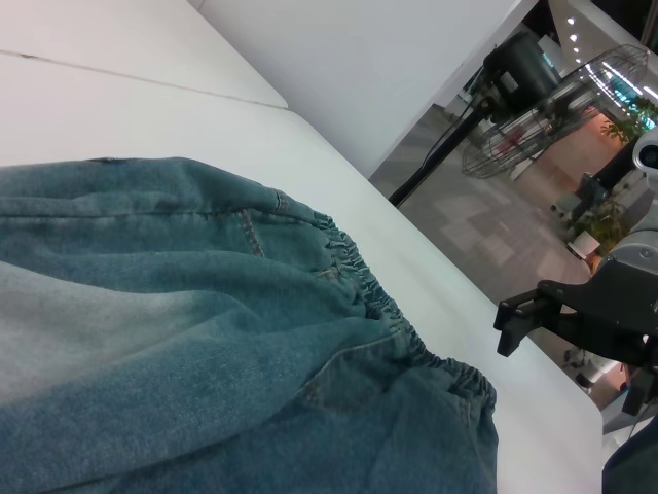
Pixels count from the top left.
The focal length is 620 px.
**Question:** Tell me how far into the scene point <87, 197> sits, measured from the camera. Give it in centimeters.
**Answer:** ~34 centimeters

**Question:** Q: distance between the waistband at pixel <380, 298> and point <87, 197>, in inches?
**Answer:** ~10 inches

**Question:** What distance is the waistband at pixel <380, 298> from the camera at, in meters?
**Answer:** ~0.51 meters

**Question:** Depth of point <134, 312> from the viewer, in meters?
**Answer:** ~0.31 meters

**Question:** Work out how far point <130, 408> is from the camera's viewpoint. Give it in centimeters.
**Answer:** ~26 centimeters

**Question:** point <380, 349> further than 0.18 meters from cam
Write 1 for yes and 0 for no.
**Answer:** 1

